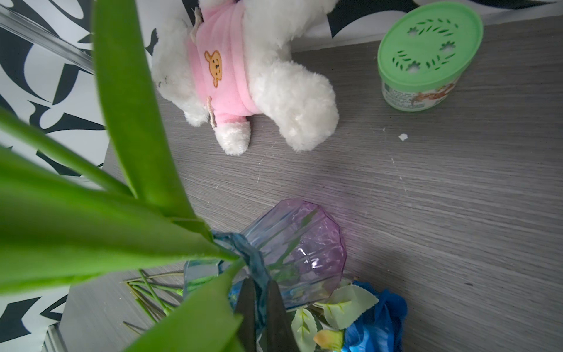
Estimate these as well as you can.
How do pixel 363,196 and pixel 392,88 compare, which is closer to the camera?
Pixel 392,88
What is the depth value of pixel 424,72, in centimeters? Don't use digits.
Sixteen centimetres
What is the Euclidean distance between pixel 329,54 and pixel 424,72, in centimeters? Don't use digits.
Fourteen centimetres
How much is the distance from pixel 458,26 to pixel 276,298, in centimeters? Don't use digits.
Twenty-two centimetres
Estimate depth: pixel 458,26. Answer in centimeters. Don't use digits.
Fifteen centimetres
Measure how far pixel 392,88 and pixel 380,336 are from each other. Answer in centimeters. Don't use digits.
Nineteen centimetres
